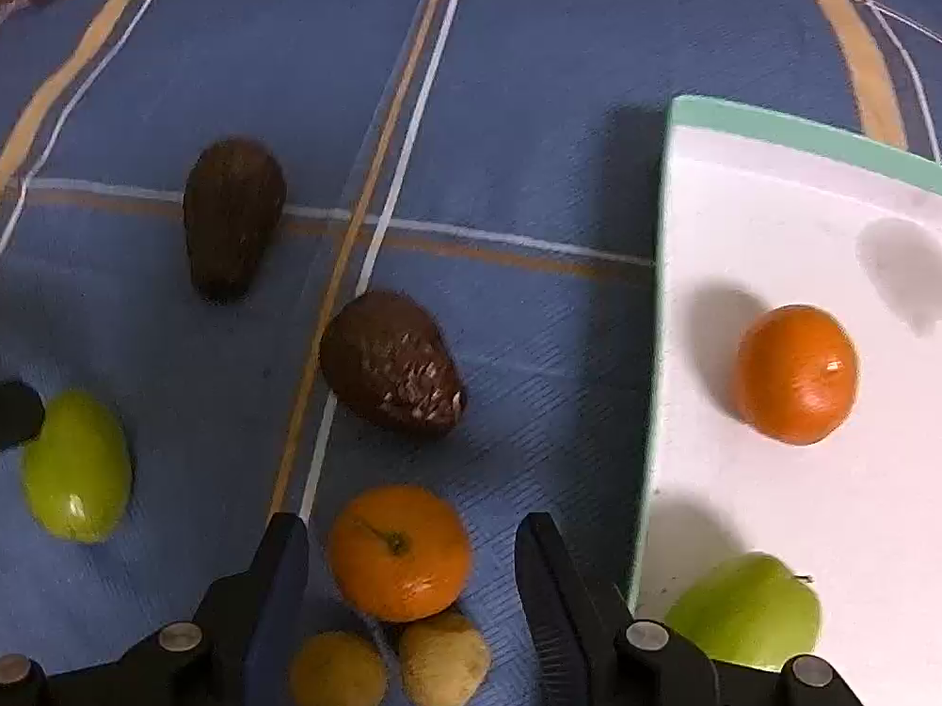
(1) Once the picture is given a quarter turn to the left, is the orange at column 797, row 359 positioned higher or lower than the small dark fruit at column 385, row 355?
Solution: Higher.
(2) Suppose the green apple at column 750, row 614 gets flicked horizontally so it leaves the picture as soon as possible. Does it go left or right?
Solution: Right.
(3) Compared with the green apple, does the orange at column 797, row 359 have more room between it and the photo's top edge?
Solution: No.
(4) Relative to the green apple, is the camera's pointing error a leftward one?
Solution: Yes.
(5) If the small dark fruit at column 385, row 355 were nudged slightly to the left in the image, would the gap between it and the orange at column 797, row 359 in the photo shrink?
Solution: No.
